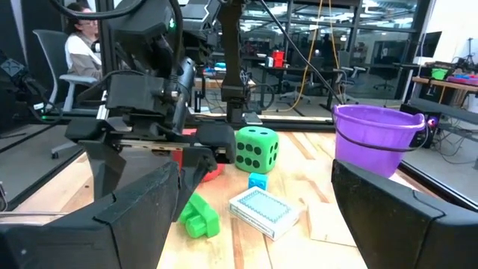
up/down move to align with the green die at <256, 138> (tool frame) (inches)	5 down
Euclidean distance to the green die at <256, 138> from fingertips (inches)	15
